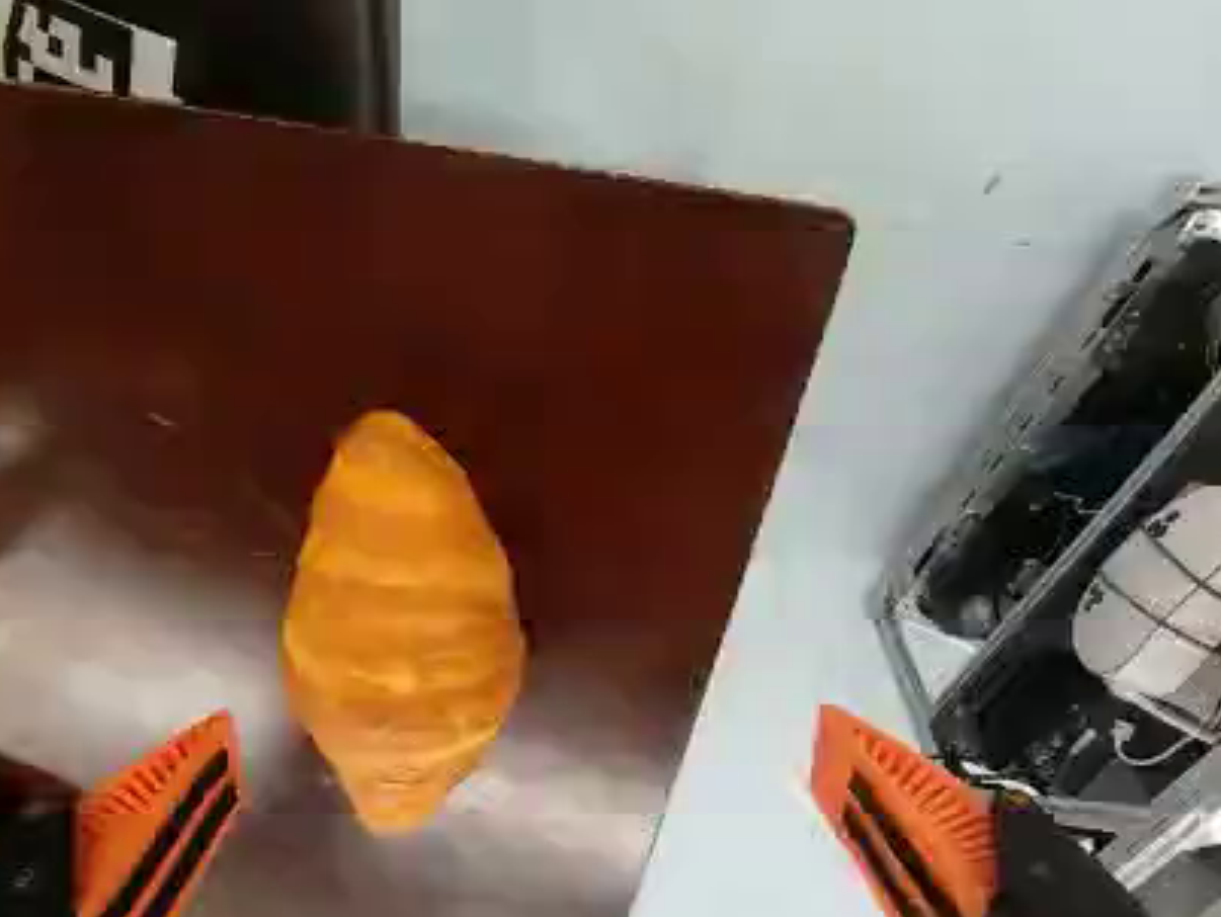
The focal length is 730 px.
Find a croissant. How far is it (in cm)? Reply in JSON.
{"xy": [405, 645], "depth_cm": 19.0}
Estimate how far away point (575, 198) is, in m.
0.170
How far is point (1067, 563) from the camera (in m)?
0.642
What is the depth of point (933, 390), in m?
0.878
